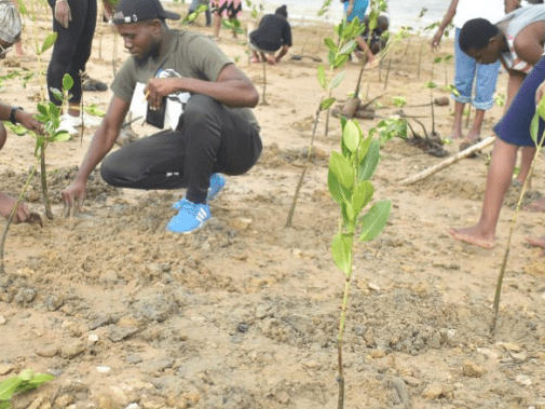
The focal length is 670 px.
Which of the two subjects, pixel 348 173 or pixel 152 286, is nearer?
pixel 348 173

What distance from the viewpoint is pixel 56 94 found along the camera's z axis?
8.92 feet

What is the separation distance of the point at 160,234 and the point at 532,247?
184 cm

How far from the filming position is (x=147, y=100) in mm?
3109

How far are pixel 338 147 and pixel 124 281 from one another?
8.30ft

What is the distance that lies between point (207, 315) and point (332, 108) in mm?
4179

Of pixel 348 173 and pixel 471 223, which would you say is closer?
pixel 348 173

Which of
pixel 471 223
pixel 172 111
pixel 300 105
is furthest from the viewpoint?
pixel 300 105

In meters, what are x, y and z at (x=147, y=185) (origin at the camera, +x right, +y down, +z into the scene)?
(-0.65, -0.10, 3.44)

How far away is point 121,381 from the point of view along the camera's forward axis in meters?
2.00

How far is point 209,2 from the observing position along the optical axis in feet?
33.3

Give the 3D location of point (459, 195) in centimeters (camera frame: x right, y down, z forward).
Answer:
(115, -6, 421)

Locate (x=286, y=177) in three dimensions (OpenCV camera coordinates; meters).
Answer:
(0.09, -0.17, 4.25)

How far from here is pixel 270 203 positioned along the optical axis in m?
3.76

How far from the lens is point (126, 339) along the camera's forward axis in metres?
2.26

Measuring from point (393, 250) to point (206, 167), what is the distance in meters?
0.98

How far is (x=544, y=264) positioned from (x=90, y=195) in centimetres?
228

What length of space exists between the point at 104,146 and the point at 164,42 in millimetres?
597

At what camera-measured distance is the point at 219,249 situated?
307 cm

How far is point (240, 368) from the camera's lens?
7.01 ft

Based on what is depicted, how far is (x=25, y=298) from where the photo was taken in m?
2.43

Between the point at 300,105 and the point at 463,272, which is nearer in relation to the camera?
the point at 463,272

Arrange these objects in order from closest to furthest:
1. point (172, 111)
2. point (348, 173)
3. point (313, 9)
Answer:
point (348, 173) → point (172, 111) → point (313, 9)
